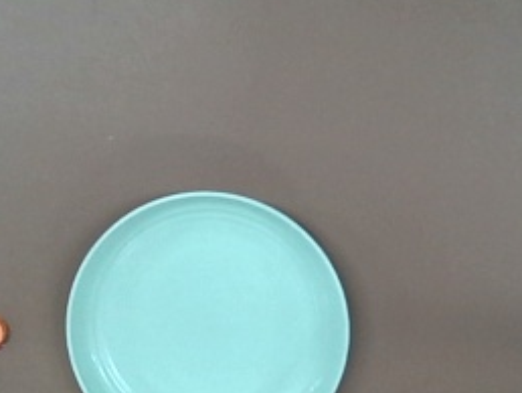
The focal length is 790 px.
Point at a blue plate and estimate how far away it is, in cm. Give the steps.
Pixel: (205, 323)
Edges: (67, 329), (349, 329)
Size in the image = 349 - 67 = 282 px
Real size ≈ 19.8 cm
Distance from the camera = focal length · real size / size in the image = 790 · 19.8 / 282 = 55.5 cm
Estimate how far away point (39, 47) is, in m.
0.543
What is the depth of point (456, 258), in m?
0.557
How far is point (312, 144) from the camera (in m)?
0.547
